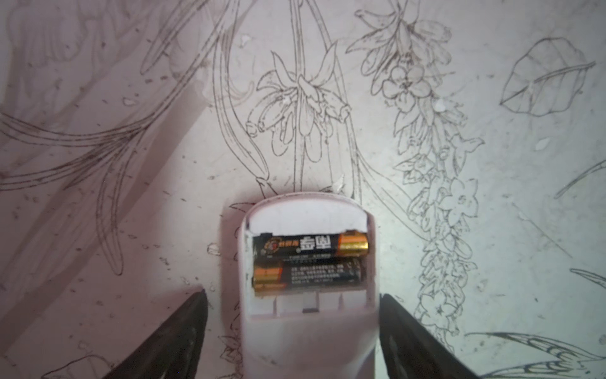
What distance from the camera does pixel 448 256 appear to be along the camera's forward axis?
0.104m

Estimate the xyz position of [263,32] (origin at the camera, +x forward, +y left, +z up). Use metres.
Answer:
(0.092, 0.012, 0.062)

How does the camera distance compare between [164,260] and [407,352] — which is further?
[164,260]

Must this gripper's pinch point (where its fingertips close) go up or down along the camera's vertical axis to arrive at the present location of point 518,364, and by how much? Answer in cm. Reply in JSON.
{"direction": "down", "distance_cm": 3.5}

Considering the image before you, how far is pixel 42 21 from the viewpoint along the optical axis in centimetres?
8.7

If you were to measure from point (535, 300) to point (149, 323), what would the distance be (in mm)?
188

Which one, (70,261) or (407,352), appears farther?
(70,261)

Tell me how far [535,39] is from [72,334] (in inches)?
9.73

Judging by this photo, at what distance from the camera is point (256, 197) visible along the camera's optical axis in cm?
9.6

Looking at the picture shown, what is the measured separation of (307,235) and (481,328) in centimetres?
10.5

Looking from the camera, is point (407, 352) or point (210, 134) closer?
point (407, 352)

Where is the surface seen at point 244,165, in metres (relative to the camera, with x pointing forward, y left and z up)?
(0.095, 0.021, 0.008)

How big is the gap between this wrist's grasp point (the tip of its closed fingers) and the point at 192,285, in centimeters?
4.5

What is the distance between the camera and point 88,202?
3.63 inches

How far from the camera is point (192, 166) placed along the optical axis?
94mm

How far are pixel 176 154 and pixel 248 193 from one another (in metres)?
0.035

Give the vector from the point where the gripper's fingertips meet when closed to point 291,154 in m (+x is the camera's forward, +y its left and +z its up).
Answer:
(0.002, -0.001, 0.064)

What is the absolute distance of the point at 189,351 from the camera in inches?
3.24

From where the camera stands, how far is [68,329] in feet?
0.311

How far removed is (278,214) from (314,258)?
0.071 ft

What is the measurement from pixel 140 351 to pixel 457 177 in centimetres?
14.0

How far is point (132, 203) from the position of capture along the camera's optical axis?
9.3 cm

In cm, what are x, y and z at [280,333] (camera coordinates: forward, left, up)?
(8.2, 0.4, -5.3)

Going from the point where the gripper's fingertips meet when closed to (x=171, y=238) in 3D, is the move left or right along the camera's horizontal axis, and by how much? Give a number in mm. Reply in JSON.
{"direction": "left", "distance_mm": 53}

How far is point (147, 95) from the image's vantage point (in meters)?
0.091
